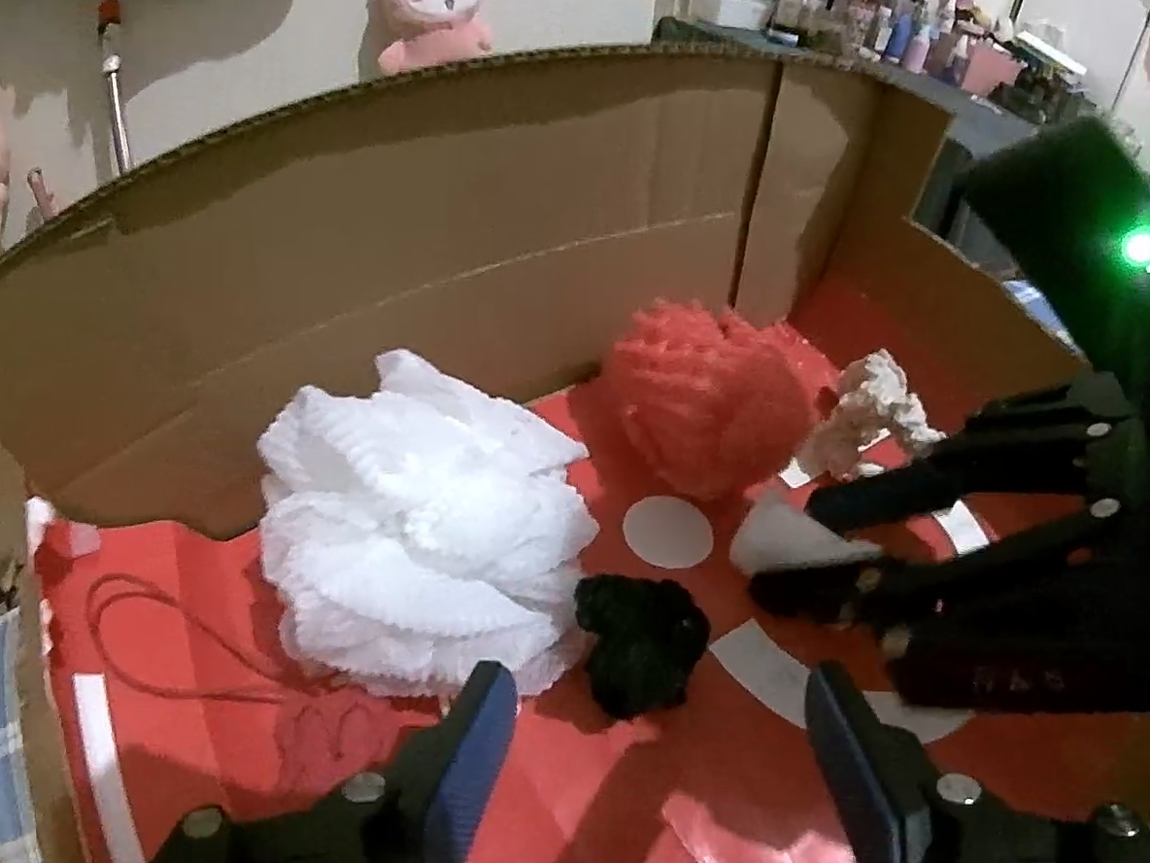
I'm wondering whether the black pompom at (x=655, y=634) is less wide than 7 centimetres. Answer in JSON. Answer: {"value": true}
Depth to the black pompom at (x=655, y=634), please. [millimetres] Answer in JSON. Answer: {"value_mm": 150}
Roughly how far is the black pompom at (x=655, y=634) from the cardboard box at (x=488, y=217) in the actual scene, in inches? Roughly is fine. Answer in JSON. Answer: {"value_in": 5}
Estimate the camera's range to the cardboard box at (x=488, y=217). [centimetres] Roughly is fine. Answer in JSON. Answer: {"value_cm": 16}
